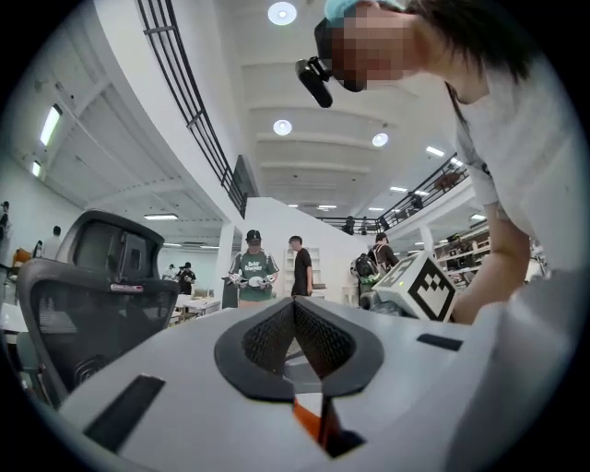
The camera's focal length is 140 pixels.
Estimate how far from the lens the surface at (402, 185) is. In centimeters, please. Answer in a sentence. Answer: In camera coordinates, the surface at (402, 185) has a depth of 501.9 centimeters.
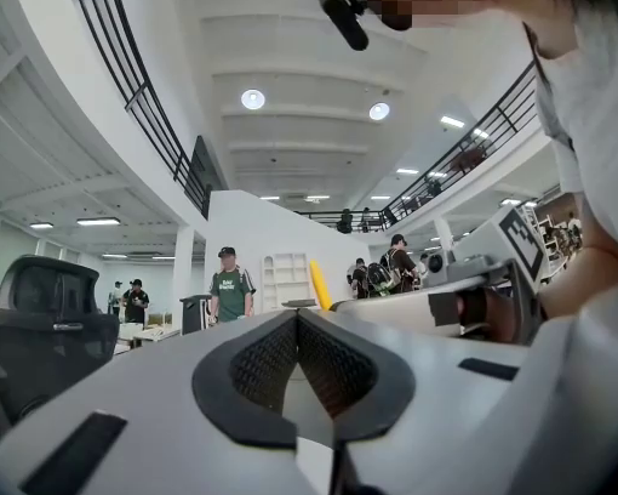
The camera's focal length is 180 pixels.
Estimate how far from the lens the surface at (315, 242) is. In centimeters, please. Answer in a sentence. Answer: In camera coordinates, the surface at (315, 242) has a depth of 423.6 centimeters.
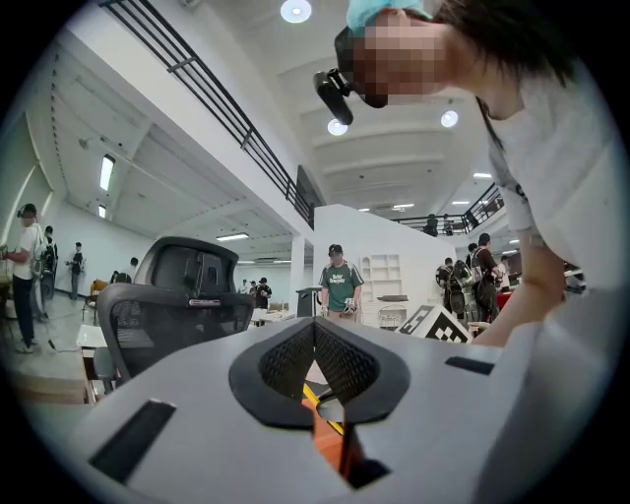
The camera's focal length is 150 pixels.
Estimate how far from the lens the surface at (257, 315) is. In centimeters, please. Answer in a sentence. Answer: In camera coordinates, the surface at (257, 315) has a depth of 264.8 centimeters.
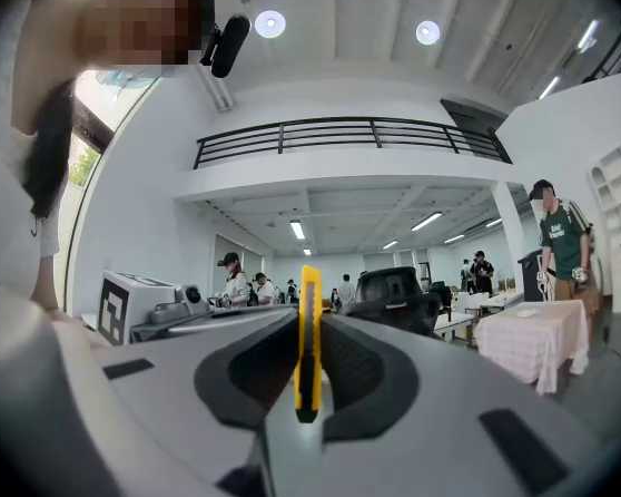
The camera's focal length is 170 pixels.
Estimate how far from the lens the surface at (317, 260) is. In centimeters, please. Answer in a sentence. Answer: In camera coordinates, the surface at (317, 260) has a depth of 499.3 centimeters.
